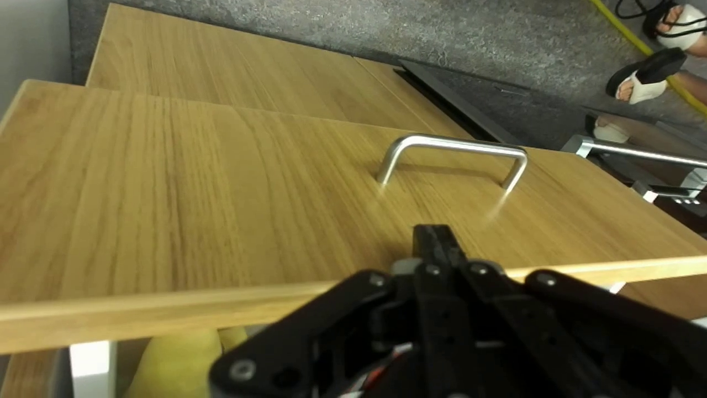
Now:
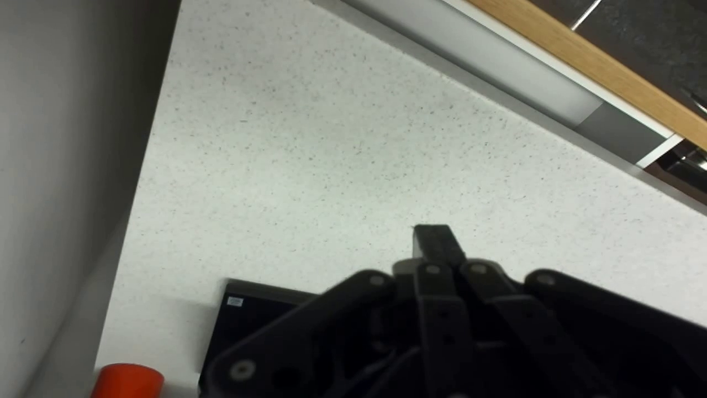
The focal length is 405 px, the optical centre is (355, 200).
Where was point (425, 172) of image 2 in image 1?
out of view
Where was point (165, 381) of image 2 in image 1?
out of view
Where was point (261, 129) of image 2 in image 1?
out of view
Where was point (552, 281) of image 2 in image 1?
on the gripper
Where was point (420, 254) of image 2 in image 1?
on the gripper
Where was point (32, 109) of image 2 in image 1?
out of view
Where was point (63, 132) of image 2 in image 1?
out of view
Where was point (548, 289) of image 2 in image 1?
on the gripper
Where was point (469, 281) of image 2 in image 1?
on the gripper
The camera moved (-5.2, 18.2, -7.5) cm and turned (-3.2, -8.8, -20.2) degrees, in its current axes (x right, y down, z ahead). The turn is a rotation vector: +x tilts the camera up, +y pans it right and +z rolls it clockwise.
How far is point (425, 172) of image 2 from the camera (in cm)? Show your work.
In image 1: out of view, so can't triangulate
Depth: about 31.0 cm
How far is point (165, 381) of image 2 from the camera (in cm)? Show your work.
In image 1: out of view, so can't triangulate
Depth: about 56.5 cm
